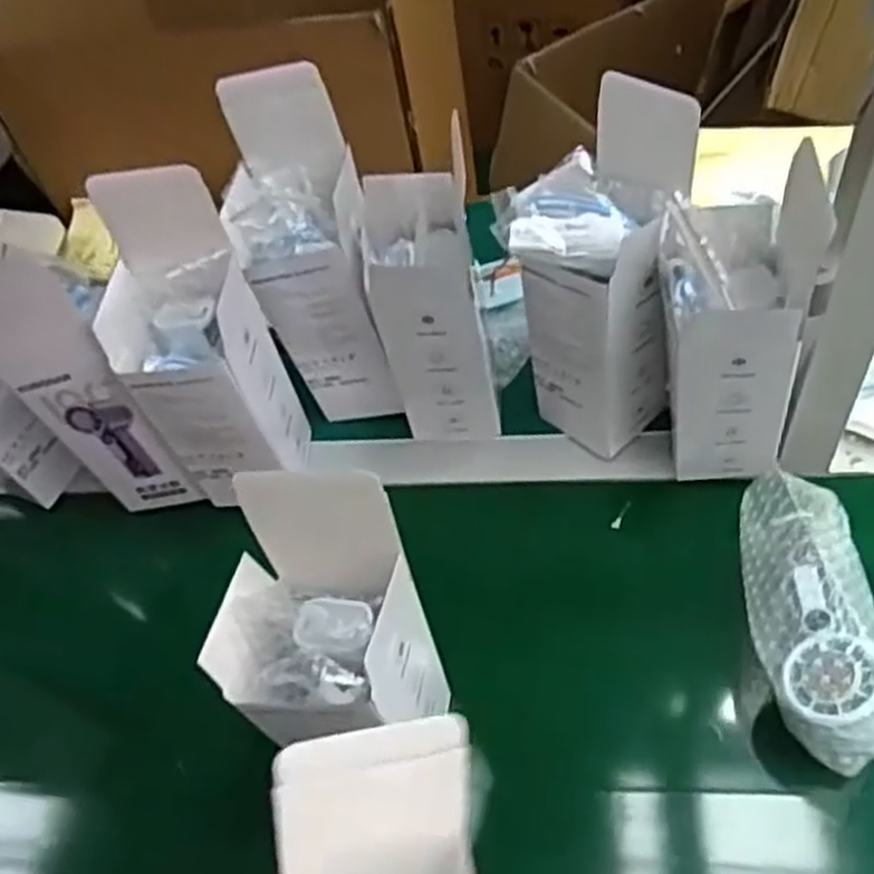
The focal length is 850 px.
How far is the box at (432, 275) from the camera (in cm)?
60.5
